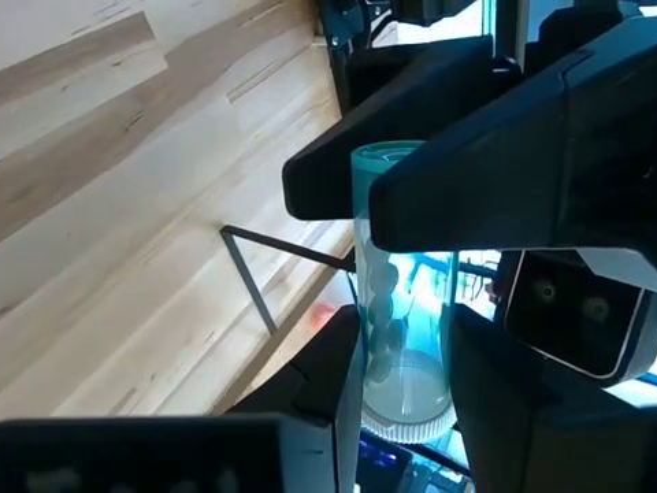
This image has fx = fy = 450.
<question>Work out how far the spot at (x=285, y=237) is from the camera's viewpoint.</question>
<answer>55.6 centimeters.</answer>
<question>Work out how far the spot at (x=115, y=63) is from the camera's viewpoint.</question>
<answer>33.8 centimeters.</answer>
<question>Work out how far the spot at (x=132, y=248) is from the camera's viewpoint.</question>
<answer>38.6 centimeters.</answer>
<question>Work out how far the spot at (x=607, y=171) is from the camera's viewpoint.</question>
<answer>8.6 centimeters.</answer>
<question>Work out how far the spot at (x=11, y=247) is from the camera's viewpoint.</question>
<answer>31.1 centimeters.</answer>
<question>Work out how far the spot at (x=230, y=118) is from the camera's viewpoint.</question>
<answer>44.0 centimeters.</answer>
